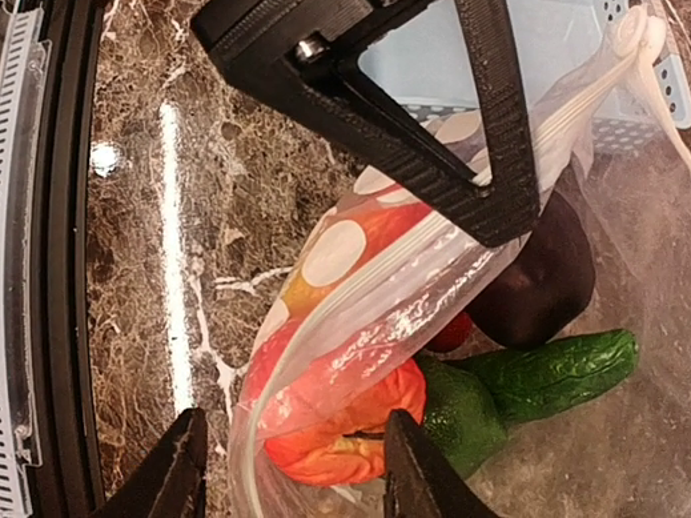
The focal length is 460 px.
Could you work out how far sideways the hand has to go to line up with the cucumber at (x=538, y=384)? (Unit: inches) Answer: 4.8 inches right.
In the wrist camera image, what side-to-side and up-down translation aligns the tool tip with the bag at (x=384, y=272)? (Unit: inches) Answer: 1.0 inches right and 0.7 inches up.
The bag at (x=384, y=272) — how far ahead of the fingertips along the approach axis? (Unit: inches) Answer: Around 1.6 inches.
What's the depth to the cucumber at (x=538, y=384)? (Unit: inches) Answer: Around 7.6 inches.
